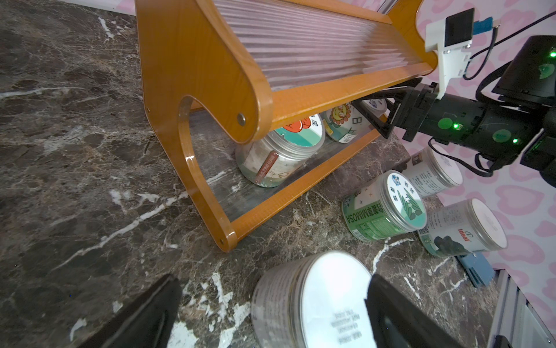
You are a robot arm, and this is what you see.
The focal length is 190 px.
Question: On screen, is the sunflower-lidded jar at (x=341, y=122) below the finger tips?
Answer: No.

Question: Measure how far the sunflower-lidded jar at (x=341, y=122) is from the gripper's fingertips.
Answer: I'd put it at 0.319 metres.

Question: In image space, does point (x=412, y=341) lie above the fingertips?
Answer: No.

